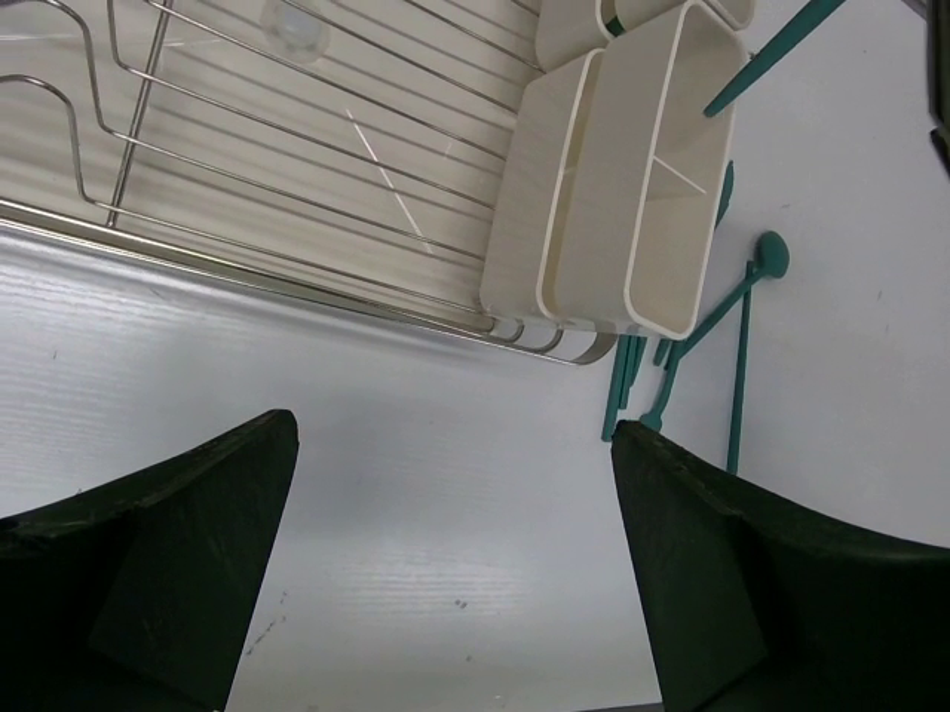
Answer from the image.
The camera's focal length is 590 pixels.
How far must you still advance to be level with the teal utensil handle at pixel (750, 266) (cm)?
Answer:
Around 30.2 centimetres.
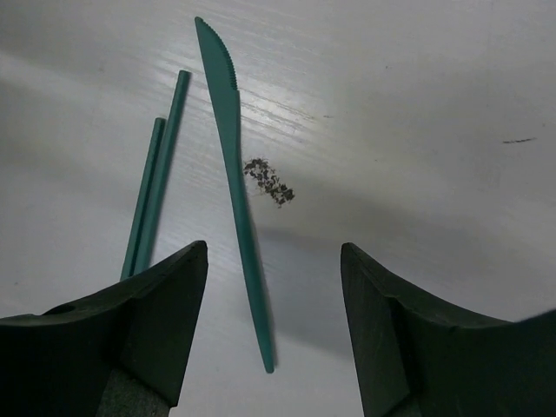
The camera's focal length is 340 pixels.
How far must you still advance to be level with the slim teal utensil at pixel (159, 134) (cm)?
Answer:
Around 5.9 centimetres.
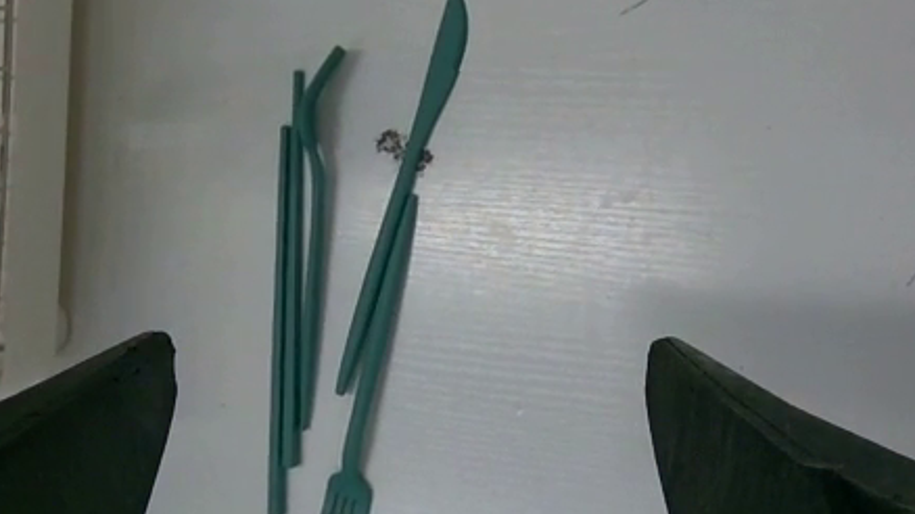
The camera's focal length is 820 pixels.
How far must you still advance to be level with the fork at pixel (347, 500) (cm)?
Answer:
Around 7.3 centimetres.
